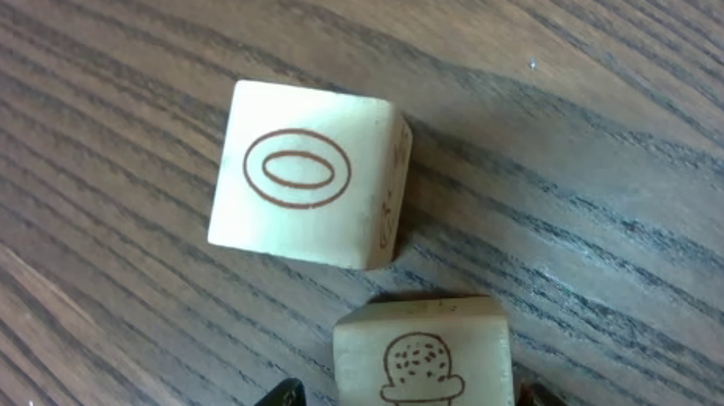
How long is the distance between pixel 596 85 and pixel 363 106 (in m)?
0.06

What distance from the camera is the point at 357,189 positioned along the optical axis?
0.09m

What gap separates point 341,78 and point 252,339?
6.5cm

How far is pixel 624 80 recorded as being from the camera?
10.9 cm

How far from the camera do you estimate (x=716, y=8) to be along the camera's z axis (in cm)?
10.7

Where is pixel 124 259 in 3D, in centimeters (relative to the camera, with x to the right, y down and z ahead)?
(-5.8, 1.4, 12.9)

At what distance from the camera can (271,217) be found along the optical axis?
90 mm

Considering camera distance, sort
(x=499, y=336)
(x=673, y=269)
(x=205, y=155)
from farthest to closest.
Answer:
(x=205, y=155) → (x=673, y=269) → (x=499, y=336)

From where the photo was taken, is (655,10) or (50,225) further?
(50,225)

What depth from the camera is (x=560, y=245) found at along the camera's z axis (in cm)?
10.9

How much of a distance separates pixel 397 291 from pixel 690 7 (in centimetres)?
9.2

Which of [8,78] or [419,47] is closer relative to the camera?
[419,47]

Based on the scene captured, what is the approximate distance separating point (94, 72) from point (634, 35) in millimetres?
131

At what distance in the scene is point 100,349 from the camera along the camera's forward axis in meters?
0.13

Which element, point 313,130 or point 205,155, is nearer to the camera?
point 313,130

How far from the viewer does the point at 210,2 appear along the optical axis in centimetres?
13.0

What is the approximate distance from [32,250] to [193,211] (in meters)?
0.04

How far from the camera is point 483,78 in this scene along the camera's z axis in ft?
0.38

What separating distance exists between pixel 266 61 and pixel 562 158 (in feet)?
0.24

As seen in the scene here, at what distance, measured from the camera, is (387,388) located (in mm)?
83

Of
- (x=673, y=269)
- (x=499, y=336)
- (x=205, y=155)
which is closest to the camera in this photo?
(x=499, y=336)

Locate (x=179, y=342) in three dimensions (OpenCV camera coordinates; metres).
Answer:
(-0.043, 0.034, 0.124)

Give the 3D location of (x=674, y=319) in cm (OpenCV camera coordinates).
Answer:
(6.8, 2.5, 10.3)
